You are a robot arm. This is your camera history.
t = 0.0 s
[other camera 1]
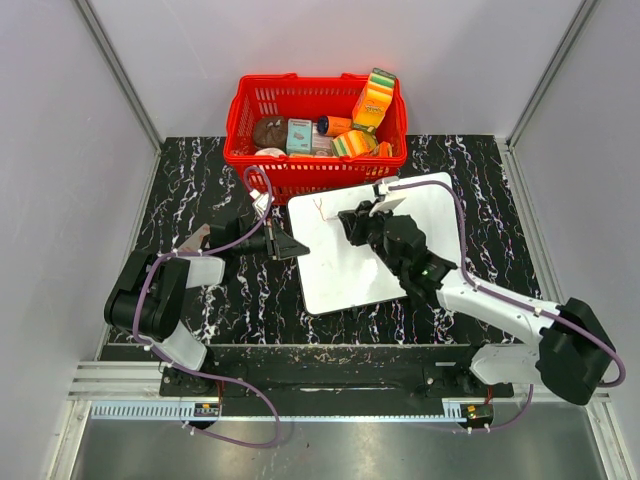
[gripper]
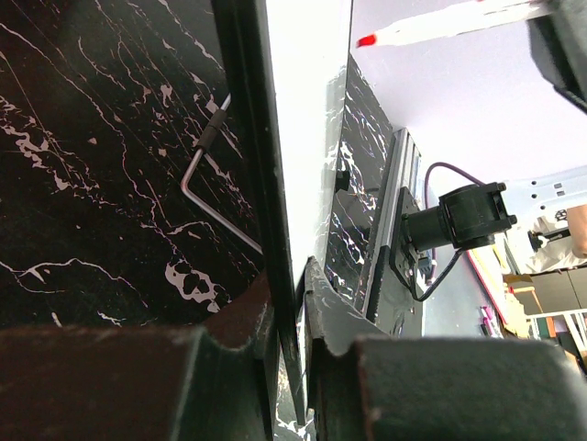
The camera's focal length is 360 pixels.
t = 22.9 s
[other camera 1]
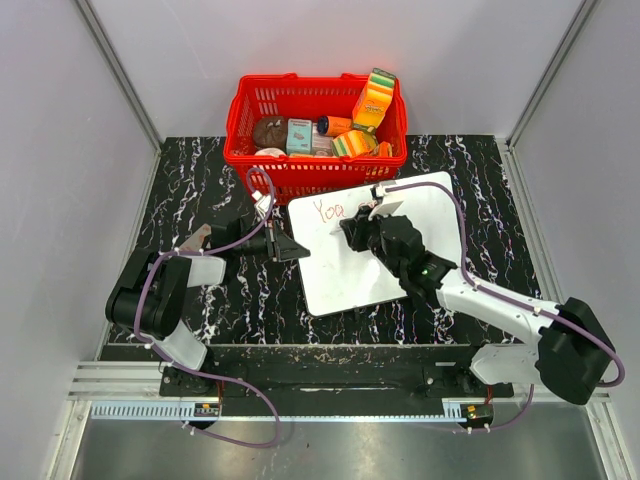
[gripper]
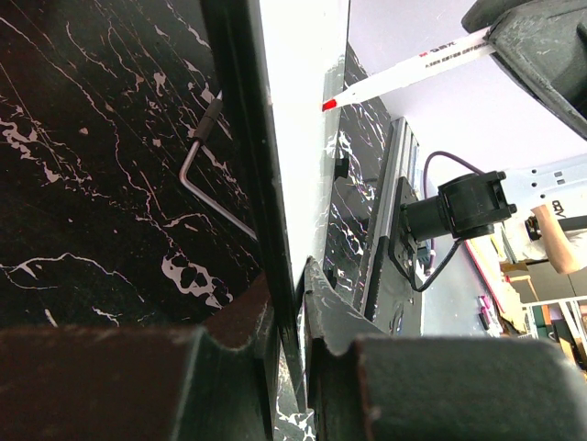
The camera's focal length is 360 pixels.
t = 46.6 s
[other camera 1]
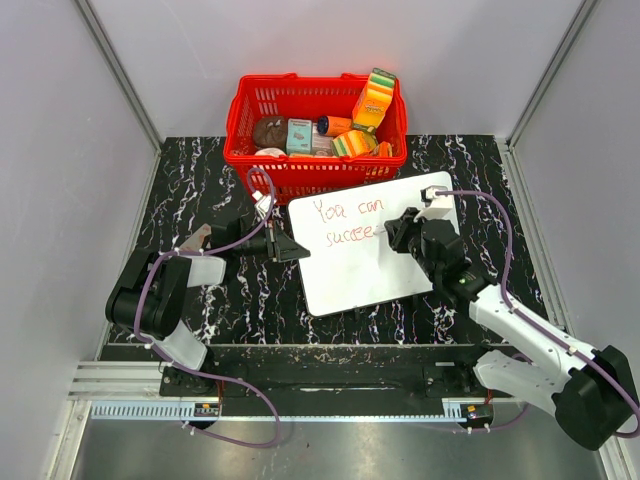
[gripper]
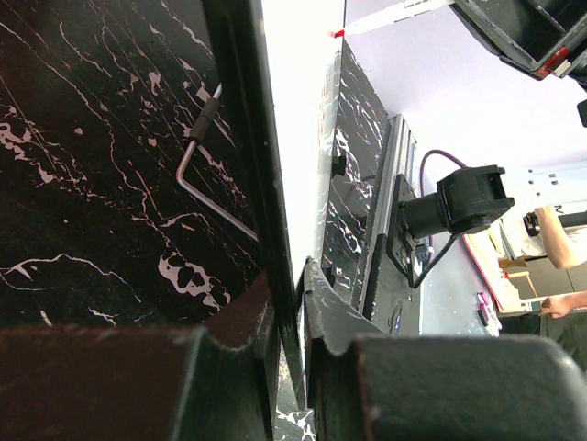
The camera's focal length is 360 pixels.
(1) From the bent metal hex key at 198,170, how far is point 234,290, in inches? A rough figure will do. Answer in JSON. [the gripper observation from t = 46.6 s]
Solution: {"result_in": 4}
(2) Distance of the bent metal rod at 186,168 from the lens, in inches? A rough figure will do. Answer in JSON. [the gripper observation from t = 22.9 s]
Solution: {"result_in": 10}
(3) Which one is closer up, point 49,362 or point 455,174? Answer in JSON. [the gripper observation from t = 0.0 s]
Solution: {"result": "point 49,362"}
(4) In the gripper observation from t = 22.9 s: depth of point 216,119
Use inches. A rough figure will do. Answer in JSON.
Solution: {"result_in": 12}
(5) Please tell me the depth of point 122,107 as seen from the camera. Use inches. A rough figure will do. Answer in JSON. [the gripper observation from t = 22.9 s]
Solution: {"result_in": 9}
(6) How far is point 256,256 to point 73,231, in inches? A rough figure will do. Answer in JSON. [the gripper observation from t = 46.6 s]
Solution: {"result_in": 6}
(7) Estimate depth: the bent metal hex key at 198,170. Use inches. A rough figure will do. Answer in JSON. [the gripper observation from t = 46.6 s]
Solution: {"result_in": 11}
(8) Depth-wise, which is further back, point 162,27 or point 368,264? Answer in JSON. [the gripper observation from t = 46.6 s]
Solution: {"result": "point 368,264"}
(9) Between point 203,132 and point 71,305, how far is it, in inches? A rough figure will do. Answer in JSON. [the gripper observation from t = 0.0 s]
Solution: {"result_in": 7}
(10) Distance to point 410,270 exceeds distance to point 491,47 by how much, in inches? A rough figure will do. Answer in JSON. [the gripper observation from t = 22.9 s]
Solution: {"result_in": 15}
